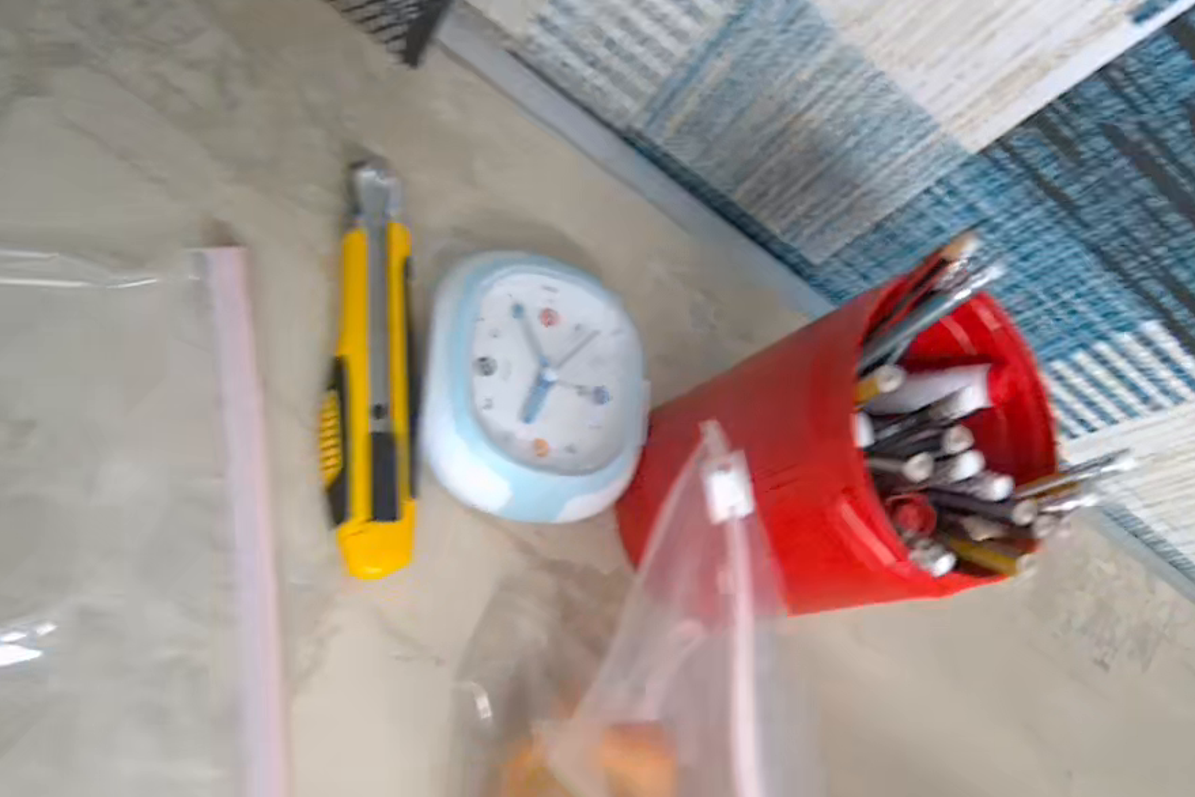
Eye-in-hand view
Not the length, the width: how wide is the clock in centimeters? Just the number.

9

